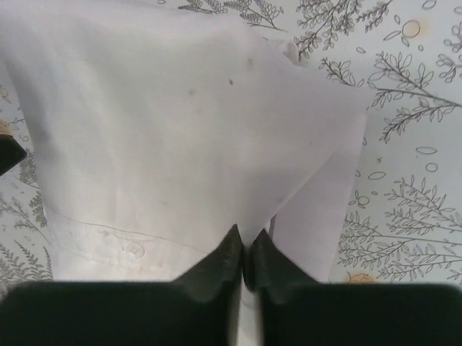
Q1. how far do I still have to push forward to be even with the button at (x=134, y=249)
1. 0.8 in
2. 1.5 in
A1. 2. 1.5 in

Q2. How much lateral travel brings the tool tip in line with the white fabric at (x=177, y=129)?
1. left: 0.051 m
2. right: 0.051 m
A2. 1. left: 0.051 m

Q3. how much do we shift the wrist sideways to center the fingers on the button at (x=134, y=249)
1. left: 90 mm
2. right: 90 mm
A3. 1. left: 90 mm

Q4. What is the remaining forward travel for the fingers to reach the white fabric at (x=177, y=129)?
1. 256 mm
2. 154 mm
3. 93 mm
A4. 3. 93 mm

